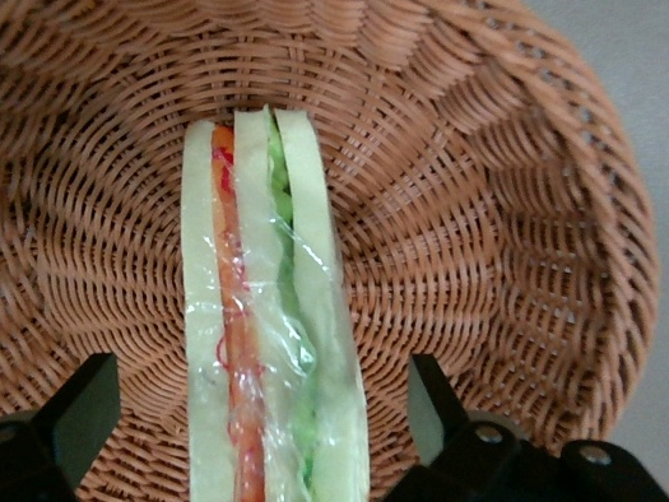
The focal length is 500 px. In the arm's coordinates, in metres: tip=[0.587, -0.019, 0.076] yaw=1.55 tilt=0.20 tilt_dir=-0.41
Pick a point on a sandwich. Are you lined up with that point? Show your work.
Sandwich: at (263, 324)
Where the gripper would land: (267, 361)
Offset right in the image ≈ 0.000 m
Offset up in the image ≈ 0.019 m
Image right, in the arm's axes = (cos(yaw), sin(yaw)) = (cos(1.55), sin(1.55)) = (0.021, 1.000)
Image up, in the arm's axes = (-sin(yaw), cos(yaw)) = (-1.000, 0.021)
Move = offset right · image right + offset up · image up = 0.000 · (0.021, 1.000) + 0.019 · (-1.000, 0.021) = (-0.019, 0.000) m
Target = tip + move = (0.587, -0.019) + (-0.019, 0.000) = (0.568, -0.019) m
Length of the move = √((-0.019)² + 0.000²) = 0.019 m
Lined up (within 0.02 m)? 0.019 < 0.02, so yes
